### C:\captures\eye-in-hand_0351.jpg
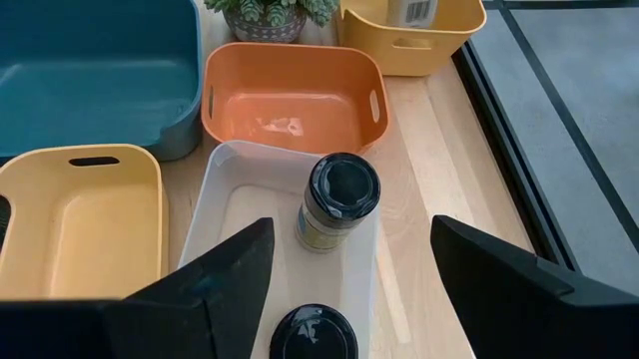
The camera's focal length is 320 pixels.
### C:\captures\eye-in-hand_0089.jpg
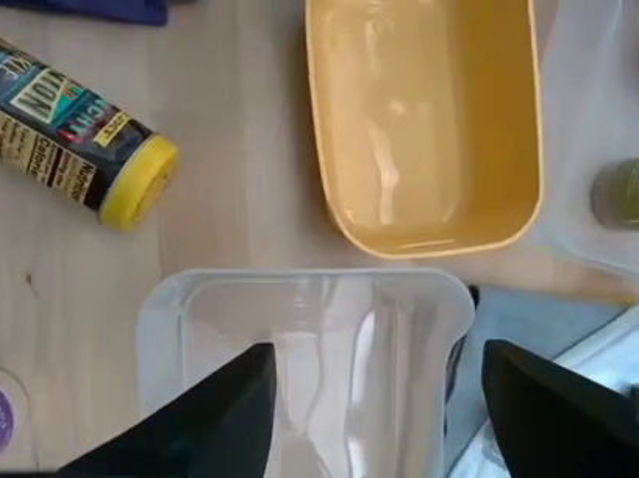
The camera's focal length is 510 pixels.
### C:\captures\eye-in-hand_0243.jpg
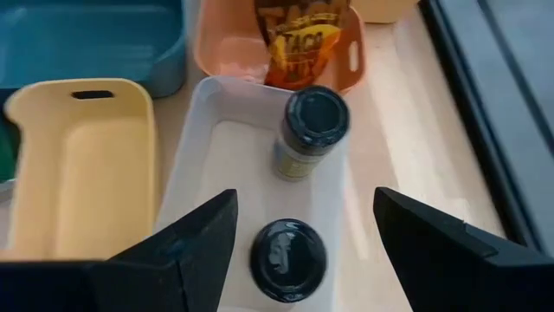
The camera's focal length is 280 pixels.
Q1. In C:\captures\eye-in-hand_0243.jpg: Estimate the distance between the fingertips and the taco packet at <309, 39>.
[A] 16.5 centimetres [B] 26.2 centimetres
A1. A

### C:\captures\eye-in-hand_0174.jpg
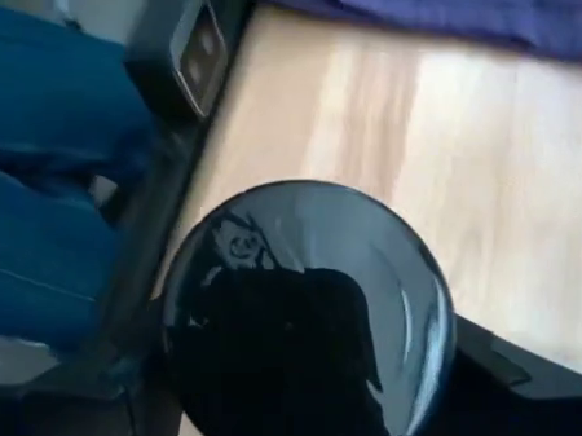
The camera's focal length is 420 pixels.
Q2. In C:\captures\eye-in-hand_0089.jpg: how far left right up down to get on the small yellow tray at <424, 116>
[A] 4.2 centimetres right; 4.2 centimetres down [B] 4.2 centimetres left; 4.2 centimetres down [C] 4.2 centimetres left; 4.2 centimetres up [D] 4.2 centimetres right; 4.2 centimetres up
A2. D

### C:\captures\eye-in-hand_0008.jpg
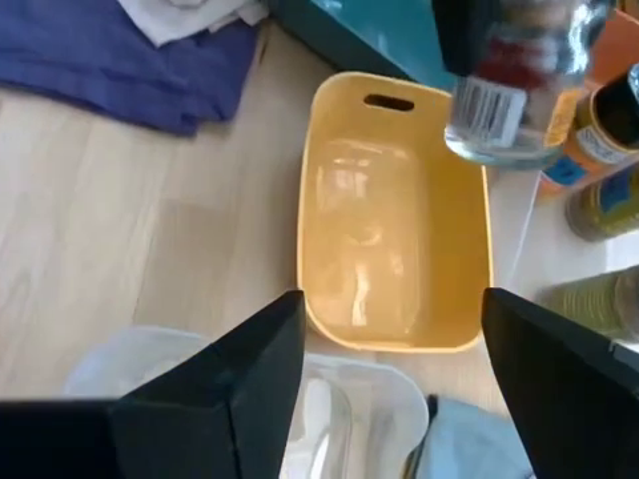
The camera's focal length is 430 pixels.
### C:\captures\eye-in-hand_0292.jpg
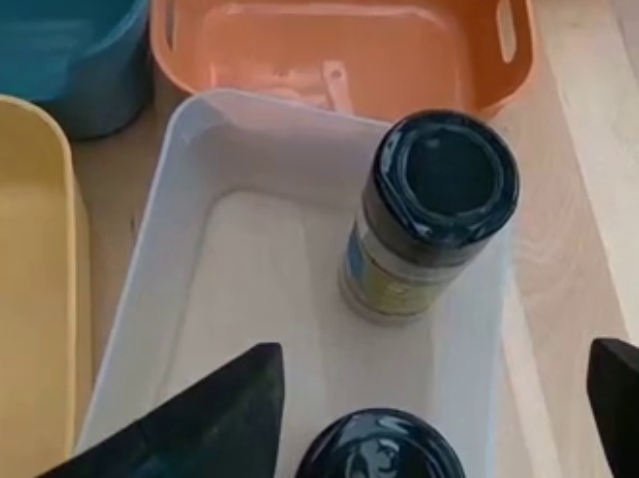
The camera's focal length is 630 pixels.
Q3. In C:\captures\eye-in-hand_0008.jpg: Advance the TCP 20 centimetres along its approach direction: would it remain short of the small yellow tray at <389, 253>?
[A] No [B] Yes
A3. A

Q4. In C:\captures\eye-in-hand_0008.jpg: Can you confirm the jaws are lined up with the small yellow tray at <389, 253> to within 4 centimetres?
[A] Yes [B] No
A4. B

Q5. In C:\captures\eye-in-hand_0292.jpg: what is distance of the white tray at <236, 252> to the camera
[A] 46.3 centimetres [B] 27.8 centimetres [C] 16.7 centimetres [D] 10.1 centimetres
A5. B

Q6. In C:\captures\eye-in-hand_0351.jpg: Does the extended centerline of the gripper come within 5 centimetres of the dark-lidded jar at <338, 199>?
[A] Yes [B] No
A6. A

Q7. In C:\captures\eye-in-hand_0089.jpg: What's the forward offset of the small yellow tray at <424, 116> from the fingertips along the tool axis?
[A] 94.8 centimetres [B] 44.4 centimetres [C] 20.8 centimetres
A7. C

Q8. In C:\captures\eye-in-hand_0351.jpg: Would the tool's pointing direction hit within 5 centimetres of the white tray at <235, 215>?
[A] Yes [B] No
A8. B

